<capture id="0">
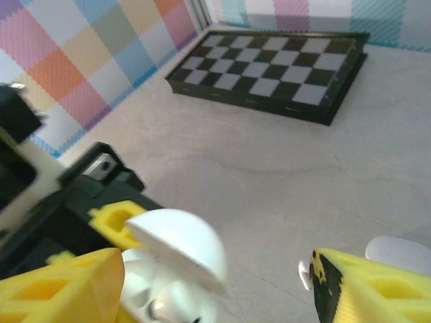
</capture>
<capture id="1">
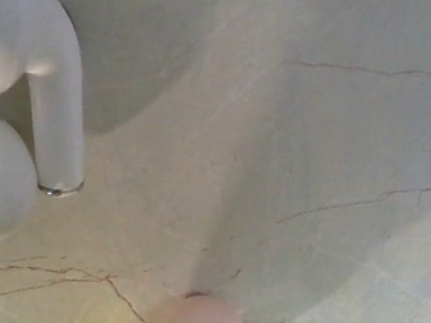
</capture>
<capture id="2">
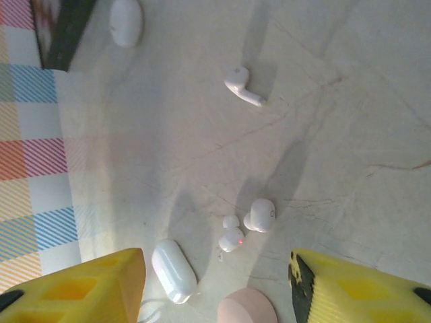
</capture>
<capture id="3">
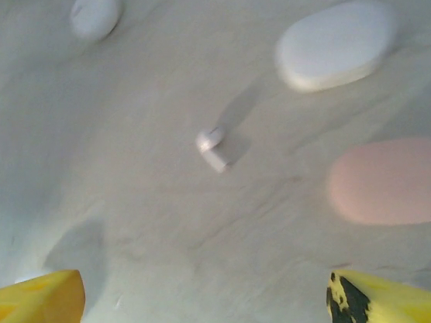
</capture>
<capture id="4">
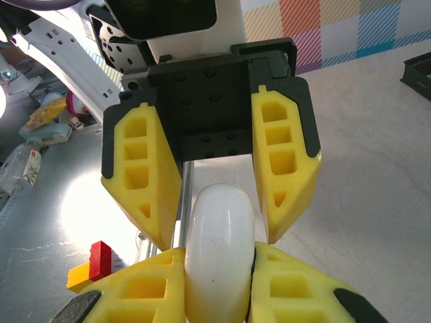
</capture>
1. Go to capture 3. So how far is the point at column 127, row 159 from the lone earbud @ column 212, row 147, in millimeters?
About 77 millimetres.
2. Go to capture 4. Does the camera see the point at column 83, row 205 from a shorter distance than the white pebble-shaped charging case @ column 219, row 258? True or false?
False
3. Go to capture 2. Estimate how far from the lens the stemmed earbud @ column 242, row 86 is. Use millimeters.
About 170 millimetres.
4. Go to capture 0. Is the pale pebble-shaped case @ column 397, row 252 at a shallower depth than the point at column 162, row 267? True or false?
False
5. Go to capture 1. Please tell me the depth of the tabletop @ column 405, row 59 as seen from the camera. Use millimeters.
The tabletop @ column 405, row 59 sits about 81 millimetres away.
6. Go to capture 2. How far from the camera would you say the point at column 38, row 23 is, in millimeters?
Around 452 millimetres.
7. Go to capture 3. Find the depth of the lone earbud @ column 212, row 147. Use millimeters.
Its depth is about 209 millimetres.
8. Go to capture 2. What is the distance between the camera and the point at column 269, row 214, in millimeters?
The camera is 164 millimetres from the point at column 269, row 214.
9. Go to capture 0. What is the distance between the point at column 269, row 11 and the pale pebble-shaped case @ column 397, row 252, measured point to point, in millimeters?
Just about 571 millimetres.
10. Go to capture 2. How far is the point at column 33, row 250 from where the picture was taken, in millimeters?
I'd estimate 605 millimetres.
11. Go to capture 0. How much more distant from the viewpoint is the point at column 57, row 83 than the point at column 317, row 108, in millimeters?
209 millimetres behind.
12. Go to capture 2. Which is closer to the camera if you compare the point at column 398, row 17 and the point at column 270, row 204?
Closer: the point at column 398, row 17
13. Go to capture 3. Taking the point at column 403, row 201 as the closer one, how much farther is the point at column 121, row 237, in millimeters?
It's 87 millimetres farther away.
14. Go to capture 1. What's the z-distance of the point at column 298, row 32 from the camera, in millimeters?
Approximately 73 millimetres.
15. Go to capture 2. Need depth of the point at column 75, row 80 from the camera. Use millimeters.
It's about 470 millimetres away.
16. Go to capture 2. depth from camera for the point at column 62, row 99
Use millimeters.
The camera is 561 millimetres from the point at column 62, row 99.
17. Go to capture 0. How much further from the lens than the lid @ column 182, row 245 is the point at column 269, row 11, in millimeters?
Roughly 527 millimetres farther from the camera.
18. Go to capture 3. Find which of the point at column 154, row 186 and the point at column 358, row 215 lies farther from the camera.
the point at column 154, row 186
